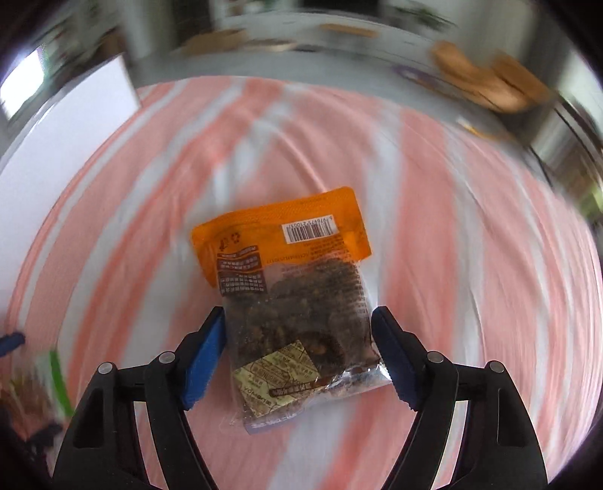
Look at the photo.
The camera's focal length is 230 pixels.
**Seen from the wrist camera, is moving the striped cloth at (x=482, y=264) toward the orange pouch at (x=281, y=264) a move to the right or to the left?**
Left

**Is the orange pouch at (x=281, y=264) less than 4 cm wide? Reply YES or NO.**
NO

